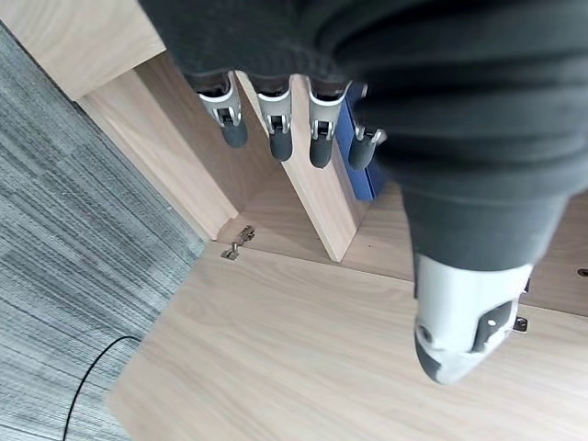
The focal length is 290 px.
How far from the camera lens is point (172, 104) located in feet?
2.100

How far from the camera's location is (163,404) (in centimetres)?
60.9

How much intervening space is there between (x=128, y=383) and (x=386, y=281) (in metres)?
0.642

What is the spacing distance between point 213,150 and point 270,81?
2.111 ft

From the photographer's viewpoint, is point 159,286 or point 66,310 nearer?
point 66,310

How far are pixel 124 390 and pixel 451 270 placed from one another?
838 mm

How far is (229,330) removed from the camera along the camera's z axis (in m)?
0.613

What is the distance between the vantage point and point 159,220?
73.9 centimetres

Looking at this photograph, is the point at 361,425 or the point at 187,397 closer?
the point at 361,425

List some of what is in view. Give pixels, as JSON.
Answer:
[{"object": "folder", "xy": [364, 188]}]

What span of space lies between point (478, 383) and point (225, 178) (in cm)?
68.4

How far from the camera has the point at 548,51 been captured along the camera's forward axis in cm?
4.1

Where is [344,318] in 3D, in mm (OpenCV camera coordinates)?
(76, 141, 509)

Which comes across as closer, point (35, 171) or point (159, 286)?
point (35, 171)

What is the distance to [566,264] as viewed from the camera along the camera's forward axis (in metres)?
0.404

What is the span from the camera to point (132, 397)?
66.1 cm

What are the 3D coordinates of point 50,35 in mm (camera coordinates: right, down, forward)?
(-337, -274, 387)

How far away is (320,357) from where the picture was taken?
498mm
